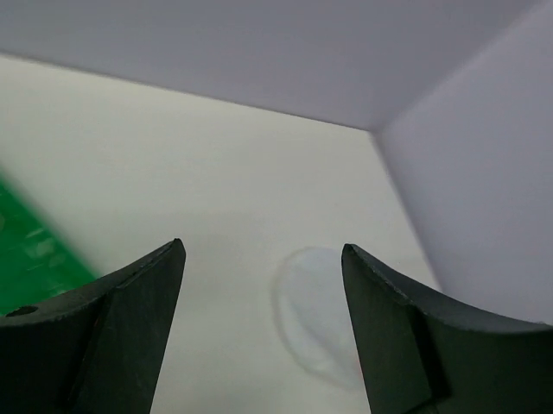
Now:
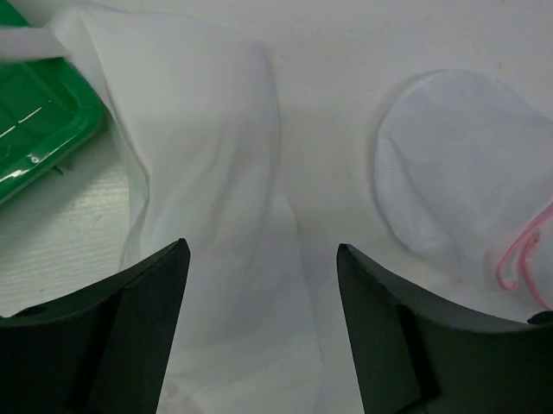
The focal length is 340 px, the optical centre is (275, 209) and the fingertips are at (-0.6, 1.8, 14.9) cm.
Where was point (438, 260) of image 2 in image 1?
[329, 376]
